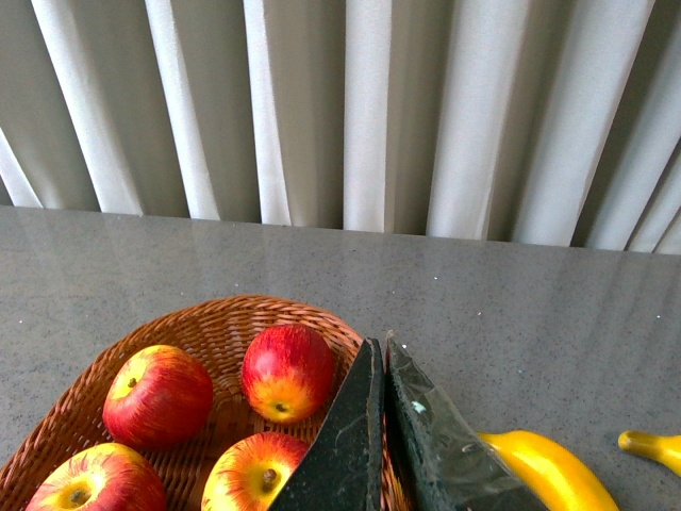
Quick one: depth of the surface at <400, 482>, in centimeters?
8.1 centimetres.
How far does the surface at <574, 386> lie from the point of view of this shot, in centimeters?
40.0 centimetres.
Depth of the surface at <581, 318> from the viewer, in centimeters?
48.3 centimetres.
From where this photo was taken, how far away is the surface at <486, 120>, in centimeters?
53.3 centimetres.
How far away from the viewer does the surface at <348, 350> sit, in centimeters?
33.9 centimetres.
